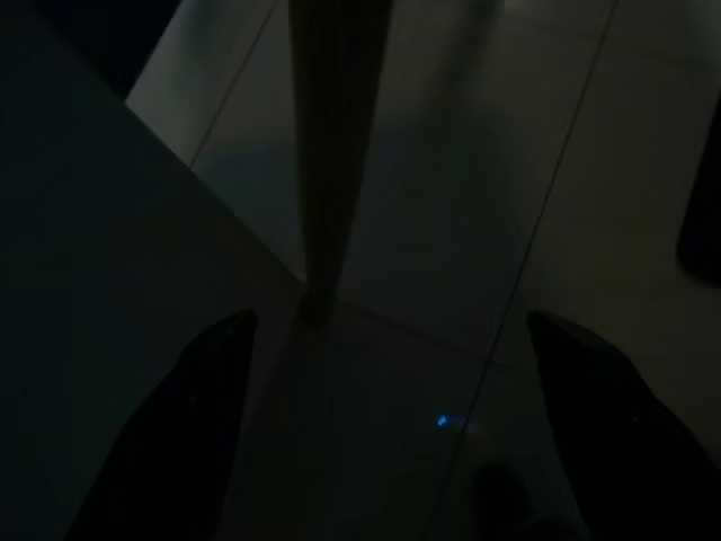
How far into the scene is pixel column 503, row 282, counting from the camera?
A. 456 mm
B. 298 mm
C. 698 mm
C.
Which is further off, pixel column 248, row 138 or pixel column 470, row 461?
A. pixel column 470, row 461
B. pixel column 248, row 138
B.
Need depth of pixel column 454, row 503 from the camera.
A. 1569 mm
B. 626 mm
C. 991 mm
B.
